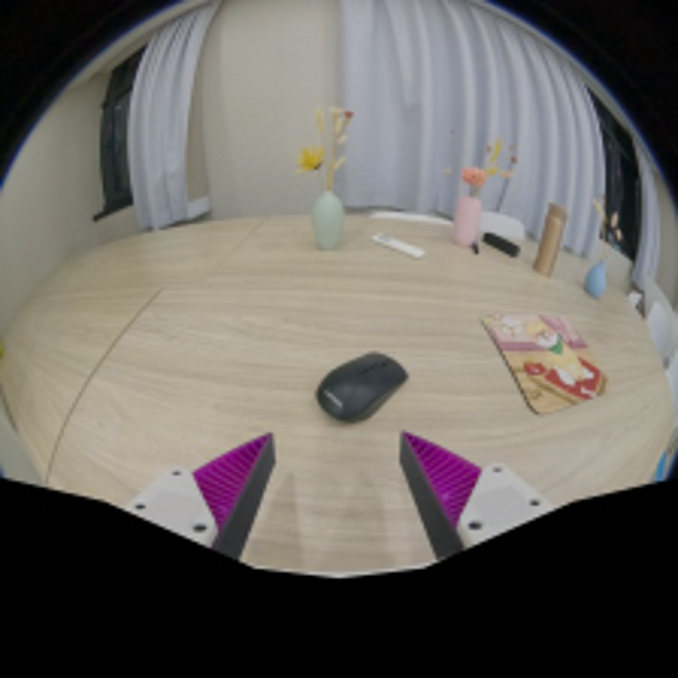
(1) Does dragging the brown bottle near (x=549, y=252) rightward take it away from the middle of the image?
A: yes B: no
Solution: A: yes
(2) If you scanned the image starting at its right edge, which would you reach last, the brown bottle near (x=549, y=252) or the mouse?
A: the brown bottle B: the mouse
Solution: B: the mouse
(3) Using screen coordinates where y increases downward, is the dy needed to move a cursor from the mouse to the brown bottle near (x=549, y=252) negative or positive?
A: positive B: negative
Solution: B: negative
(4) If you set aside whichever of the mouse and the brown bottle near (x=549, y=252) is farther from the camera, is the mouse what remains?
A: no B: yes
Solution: B: yes
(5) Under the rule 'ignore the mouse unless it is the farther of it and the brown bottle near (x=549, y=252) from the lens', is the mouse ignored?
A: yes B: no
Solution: A: yes
